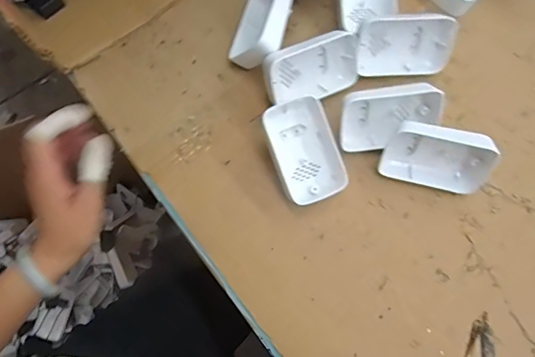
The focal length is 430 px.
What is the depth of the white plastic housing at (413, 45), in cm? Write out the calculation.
Opposite edges: (356, 47), (455, 44)
Actual span ≈ 10.4 cm
Apparent span = √((455 − 356)² + (47 − 44)²) = 99 px
Depth = focal length × actual span ÷ apparent span = 430 × 10.4 ÷ 99 = 45.2 cm
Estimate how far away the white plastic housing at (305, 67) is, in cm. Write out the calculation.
Opposite edges: (265, 85), (356, 52)
Actual span ≈ 9.9 cm
Apparent span = √((356 − 265)² + (85 − 52)²) = 97 px
Depth = focal length × actual span ÷ apparent span = 430 × 9.9 ÷ 97 = 43.9 cm
